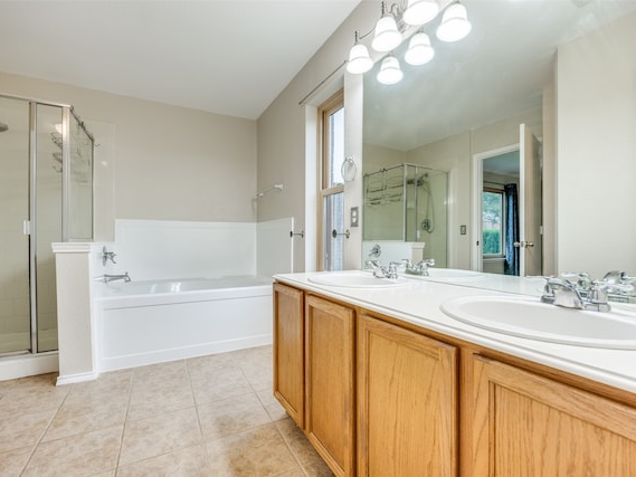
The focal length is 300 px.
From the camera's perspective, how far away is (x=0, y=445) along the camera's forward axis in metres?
1.38

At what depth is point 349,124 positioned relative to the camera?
2025mm

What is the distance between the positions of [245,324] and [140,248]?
1.62 metres

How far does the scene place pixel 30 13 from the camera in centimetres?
203

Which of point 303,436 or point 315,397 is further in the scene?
point 303,436

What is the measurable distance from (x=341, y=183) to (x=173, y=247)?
227cm

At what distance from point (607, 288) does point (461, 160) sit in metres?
0.74

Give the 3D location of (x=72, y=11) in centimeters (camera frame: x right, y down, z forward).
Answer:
(-168, -155, 201)

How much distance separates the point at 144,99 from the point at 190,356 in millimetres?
2812

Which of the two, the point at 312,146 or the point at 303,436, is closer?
the point at 303,436

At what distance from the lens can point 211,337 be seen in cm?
251

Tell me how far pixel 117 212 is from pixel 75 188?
0.66 metres

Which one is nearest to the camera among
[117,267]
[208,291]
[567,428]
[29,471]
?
[567,428]

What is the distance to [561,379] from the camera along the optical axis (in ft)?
1.65

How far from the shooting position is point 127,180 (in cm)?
323

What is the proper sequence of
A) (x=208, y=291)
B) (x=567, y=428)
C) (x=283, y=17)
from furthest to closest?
(x=208, y=291) → (x=283, y=17) → (x=567, y=428)

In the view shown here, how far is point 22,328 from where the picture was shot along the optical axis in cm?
231

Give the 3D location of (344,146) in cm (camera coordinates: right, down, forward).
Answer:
(19, -64, 208)

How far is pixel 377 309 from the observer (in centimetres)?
90

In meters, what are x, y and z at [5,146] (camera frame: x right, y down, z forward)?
(-2.72, -0.79, 2.55)

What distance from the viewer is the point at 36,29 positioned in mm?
2177

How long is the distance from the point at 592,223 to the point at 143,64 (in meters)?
3.33
